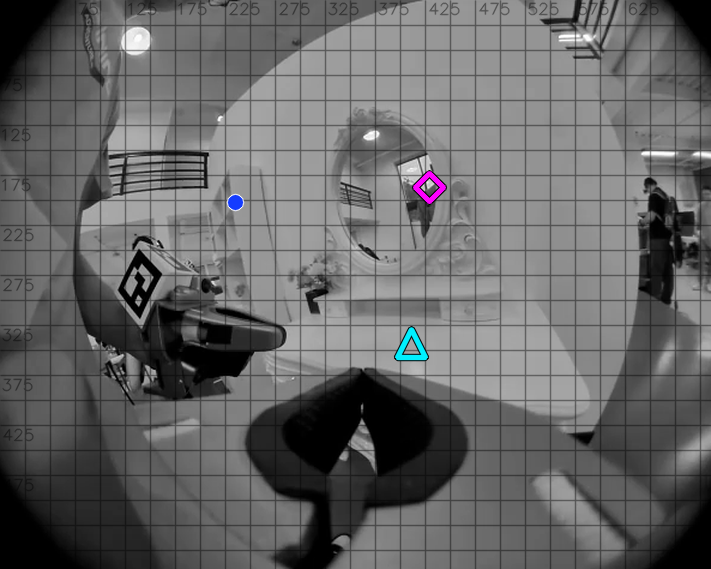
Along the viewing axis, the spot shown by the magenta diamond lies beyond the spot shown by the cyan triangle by 4.7 inches.
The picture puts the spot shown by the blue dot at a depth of 45.3 inches.
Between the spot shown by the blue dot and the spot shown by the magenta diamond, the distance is 52.3 inches.
